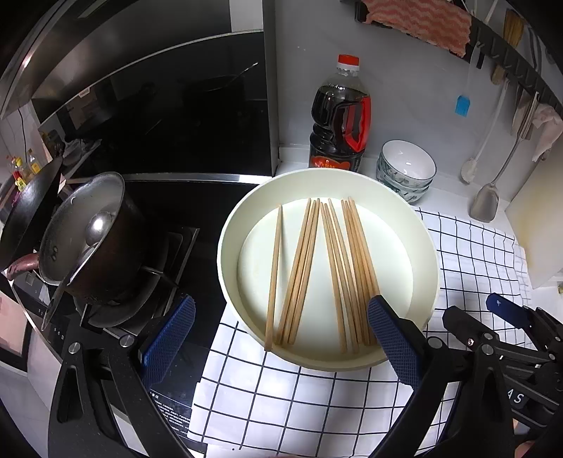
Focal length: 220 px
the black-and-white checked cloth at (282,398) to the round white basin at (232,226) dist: 23.0cm
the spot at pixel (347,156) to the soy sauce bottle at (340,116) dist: 7.1cm
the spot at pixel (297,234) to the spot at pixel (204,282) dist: 15.7cm
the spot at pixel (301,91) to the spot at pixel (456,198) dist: 44.9cm
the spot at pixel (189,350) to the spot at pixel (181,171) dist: 37.5cm
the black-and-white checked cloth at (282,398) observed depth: 20.9cm
